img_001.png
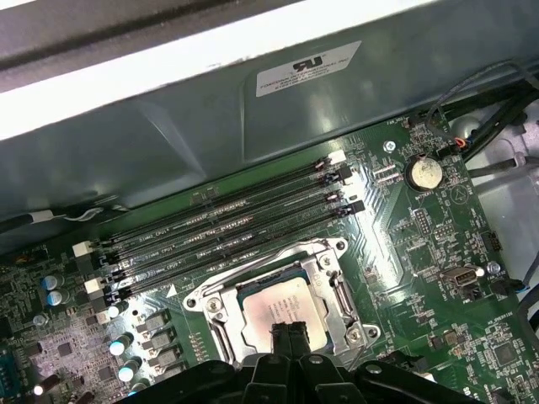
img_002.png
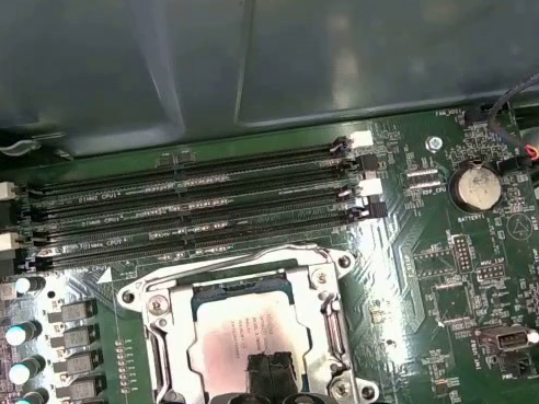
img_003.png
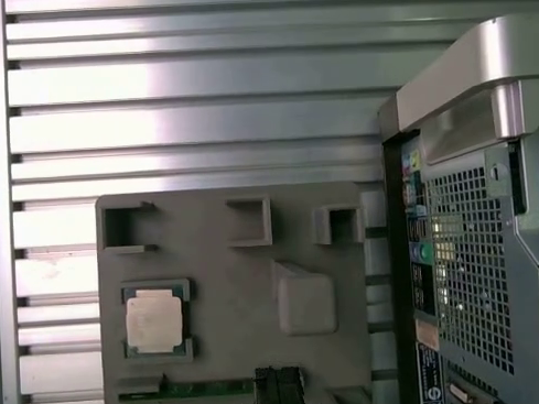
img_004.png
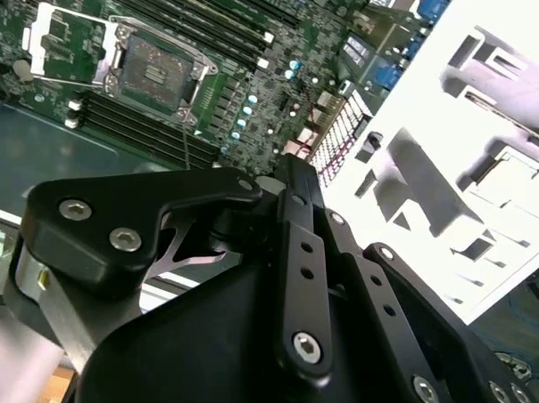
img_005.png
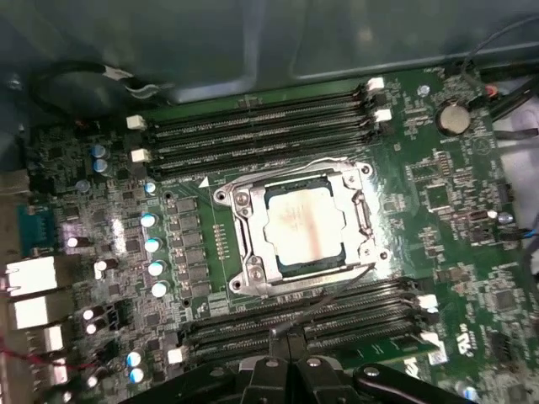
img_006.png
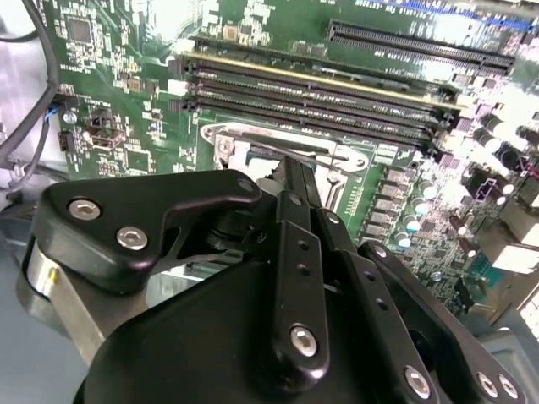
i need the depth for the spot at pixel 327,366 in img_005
I'd say 10.7 centimetres.

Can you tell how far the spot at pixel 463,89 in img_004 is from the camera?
32.1 centimetres from the camera.

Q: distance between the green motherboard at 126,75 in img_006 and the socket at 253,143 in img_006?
~8.1 centimetres

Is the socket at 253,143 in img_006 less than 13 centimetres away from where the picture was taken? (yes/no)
no

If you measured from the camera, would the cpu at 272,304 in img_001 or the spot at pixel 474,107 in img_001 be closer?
The cpu at 272,304 in img_001, I think.

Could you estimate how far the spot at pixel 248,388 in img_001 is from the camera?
The camera is 8.9 centimetres from the spot at pixel 248,388 in img_001.

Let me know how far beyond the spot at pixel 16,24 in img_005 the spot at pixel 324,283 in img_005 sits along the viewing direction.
Roughly 8.1 centimetres.

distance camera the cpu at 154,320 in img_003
Maybe 33.4 centimetres.

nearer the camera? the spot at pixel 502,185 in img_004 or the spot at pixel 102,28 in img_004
The spot at pixel 102,28 in img_004 is closer.

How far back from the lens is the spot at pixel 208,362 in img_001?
The depth is 10.6 centimetres.

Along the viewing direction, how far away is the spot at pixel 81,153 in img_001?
Estimated at 10.1 centimetres.

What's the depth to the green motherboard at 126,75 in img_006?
Around 18.9 centimetres.

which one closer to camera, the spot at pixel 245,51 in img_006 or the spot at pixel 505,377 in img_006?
That would be the spot at pixel 505,377 in img_006.

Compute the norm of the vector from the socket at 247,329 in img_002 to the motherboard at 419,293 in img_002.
approx 7.8 centimetres

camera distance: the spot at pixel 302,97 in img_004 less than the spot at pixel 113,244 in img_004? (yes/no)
no

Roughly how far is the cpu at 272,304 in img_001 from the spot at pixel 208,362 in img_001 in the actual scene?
They're about 8.6 centimetres apart.

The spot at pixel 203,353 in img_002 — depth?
I'd estimate 17.5 centimetres.

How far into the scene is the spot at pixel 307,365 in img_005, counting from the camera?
It's 10.8 centimetres away.

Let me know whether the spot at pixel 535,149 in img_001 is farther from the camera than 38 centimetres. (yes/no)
no

